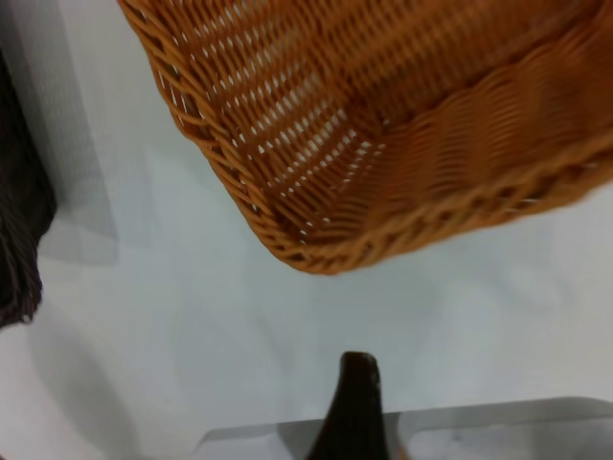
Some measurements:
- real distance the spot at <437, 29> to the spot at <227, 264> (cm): 21.5
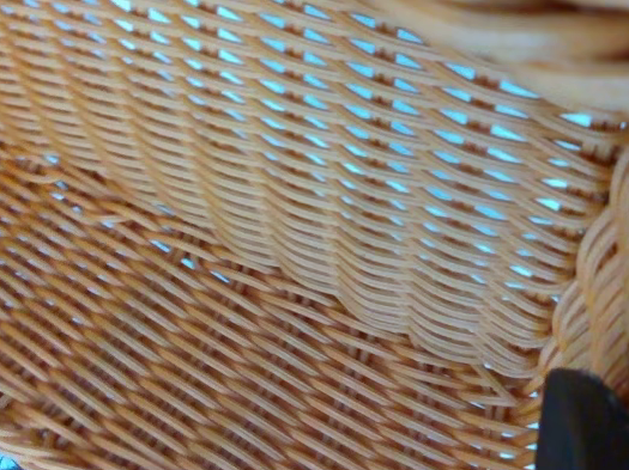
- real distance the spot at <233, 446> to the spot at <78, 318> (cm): 7.1
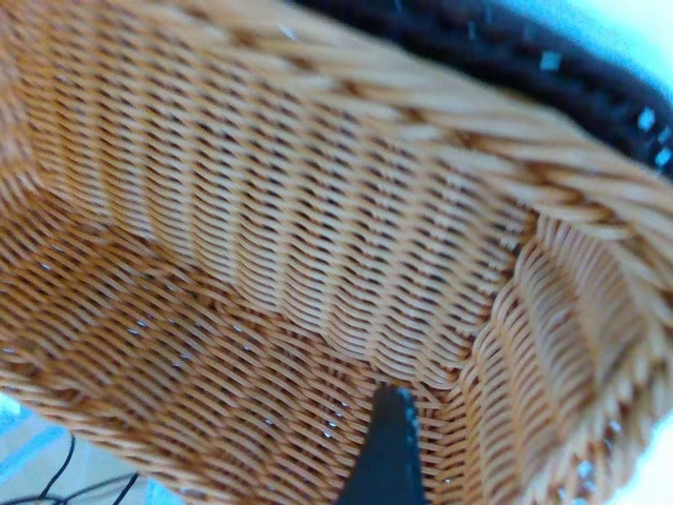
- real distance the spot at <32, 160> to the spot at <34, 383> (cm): 11.7
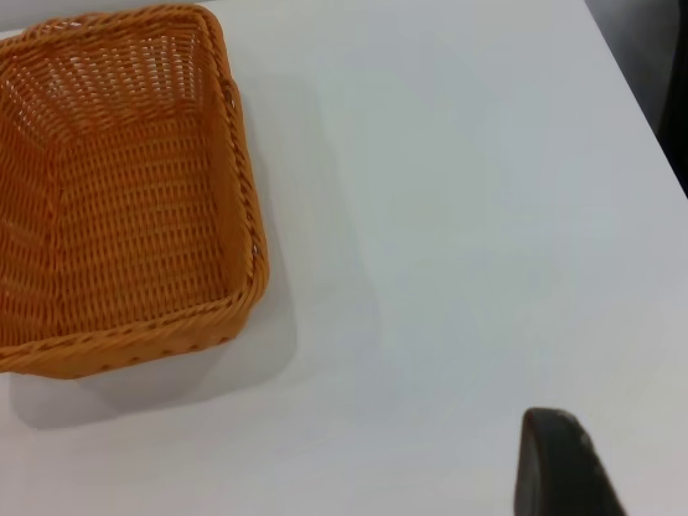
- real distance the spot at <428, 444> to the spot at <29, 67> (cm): 41.6
